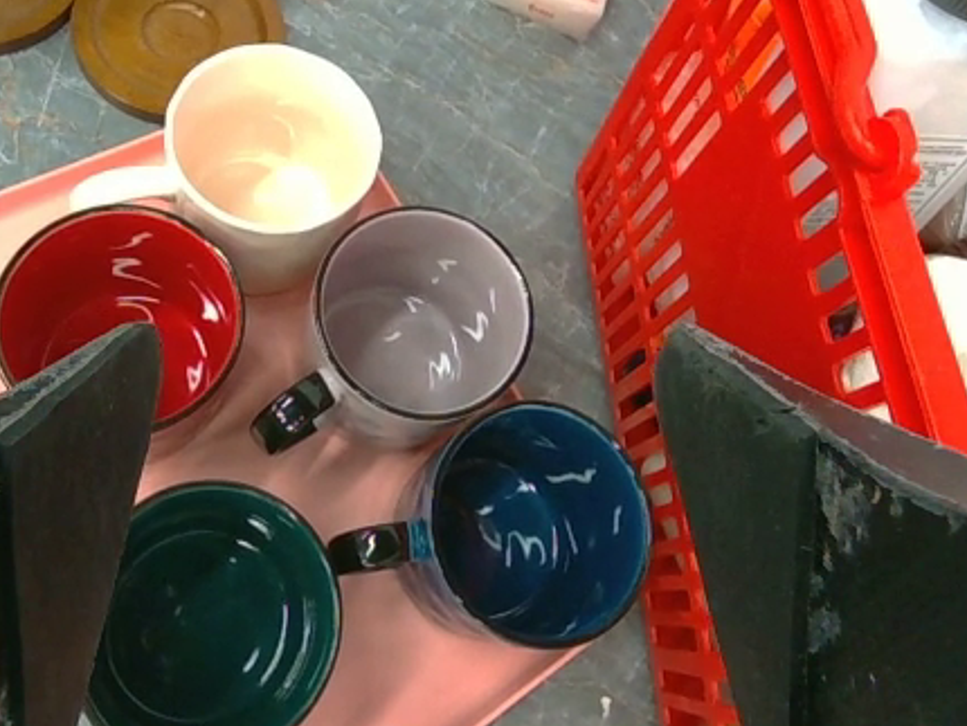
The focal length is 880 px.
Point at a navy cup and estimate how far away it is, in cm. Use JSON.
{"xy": [518, 542], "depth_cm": 40.2}
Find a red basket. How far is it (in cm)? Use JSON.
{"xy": [743, 102], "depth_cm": 31.4}
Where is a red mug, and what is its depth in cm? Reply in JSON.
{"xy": [113, 266], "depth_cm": 35.6}
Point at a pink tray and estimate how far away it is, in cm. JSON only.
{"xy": [412, 688], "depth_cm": 36.9}
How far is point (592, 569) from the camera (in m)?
0.357
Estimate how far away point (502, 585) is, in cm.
39.4
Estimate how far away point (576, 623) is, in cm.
32.8
